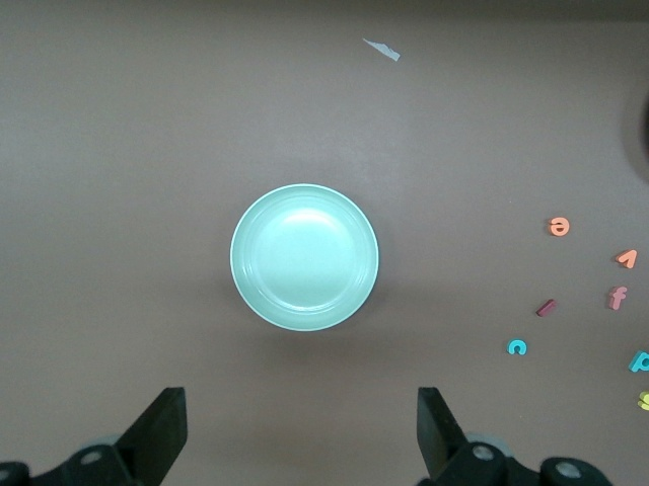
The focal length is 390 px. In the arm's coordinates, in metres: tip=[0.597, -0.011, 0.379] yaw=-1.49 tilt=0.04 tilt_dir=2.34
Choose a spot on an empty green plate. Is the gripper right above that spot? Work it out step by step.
Empty green plate: at (303, 255)
Spot straight below the gripper: (329, 261)
Gap right in the picture ≈ -0.035 m
Gap up in the picture ≈ 0.008 m
Picture right, in the arm's axes = (cos(yaw), sin(yaw)) = (cos(-1.49), sin(-1.49)) = (0.081, -0.997)
Picture up, in the arm's axes = (-sin(yaw), cos(yaw)) = (0.997, 0.081)
Move = gap right × picture right + gap up × picture up = -0.035 × (0.081, -0.997) + 0.008 × (0.997, 0.081) = (0.005, 0.036) m
Target = tip + move = (0.597, -0.011) + (0.005, 0.036) = (0.602, 0.025) m
Distance to move = √(0.005² + 0.036²) = 0.036 m
Lined up (within 0.02 m)? 0.036 ≥ 0.02, so no
